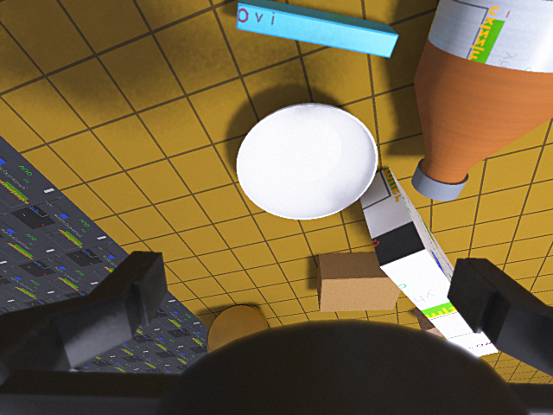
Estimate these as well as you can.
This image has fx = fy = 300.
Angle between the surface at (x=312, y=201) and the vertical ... 44 deg
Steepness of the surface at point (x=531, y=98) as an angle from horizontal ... 1 deg
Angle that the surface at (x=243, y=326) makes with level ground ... 90 deg
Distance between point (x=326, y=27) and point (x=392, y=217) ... 12.0 cm
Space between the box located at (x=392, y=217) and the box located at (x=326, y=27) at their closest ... 8.9 cm
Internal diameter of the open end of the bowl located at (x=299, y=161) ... 9.1 cm
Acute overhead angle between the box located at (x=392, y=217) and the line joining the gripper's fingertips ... 52 deg
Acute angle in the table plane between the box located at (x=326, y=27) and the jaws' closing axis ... 9 deg
